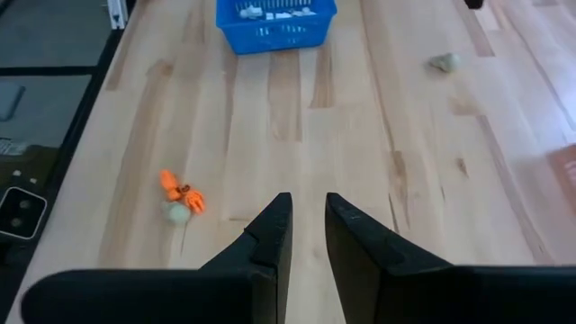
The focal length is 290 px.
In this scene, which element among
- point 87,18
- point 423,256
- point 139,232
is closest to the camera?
point 423,256

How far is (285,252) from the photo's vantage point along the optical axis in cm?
7.5

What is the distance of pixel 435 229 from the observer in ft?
0.934

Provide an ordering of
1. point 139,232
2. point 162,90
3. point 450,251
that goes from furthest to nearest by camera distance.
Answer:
point 162,90 → point 139,232 → point 450,251

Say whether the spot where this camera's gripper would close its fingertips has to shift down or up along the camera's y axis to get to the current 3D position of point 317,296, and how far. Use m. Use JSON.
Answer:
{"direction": "down", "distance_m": 0.103}

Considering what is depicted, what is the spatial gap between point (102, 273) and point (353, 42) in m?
0.438

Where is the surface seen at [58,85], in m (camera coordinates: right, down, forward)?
(-1.229, -0.401, 1.572)

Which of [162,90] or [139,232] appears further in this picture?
[162,90]

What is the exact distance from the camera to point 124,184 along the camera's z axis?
326 mm

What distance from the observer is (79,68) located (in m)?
1.637

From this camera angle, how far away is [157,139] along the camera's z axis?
0.354m

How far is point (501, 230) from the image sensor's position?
0.280 m

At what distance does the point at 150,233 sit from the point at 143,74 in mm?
232

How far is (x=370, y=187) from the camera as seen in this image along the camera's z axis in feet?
1.014

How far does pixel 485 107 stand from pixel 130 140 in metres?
0.429

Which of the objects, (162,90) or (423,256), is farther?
(162,90)

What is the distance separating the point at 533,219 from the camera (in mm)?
284

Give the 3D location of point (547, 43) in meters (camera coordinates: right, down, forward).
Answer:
(0.356, -0.159, 0.397)

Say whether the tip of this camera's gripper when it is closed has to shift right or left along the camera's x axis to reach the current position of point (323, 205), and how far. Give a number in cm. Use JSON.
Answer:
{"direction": "right", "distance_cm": 2.8}

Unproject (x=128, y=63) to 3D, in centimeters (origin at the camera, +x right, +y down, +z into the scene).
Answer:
(-22.7, -13.9, 42.1)

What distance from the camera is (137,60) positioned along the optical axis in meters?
0.422

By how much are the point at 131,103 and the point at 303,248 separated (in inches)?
11.34

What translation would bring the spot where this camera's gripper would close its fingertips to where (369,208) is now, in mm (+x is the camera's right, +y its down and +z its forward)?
(74, 30, 190)

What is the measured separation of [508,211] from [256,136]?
274 mm

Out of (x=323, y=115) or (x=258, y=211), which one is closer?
(x=258, y=211)

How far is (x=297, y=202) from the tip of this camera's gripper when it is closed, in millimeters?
198
